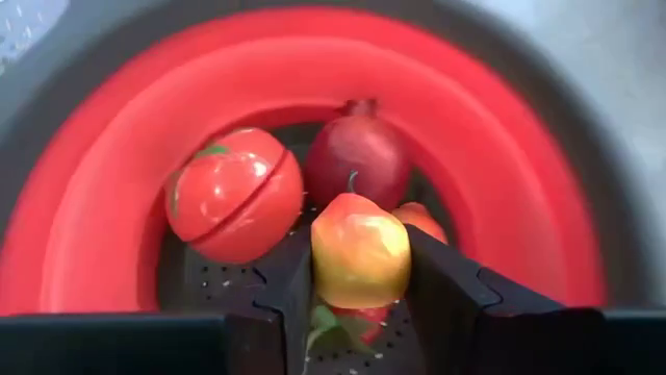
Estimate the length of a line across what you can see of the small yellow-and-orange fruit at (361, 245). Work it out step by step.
Physical span ≈ 3.2 cm
Edge pixels: (361, 196), (361, 308)
Span in the image = 308 - 196 = 112 px
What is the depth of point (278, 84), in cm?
14.6
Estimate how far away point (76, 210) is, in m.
0.108
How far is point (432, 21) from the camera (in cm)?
13.1
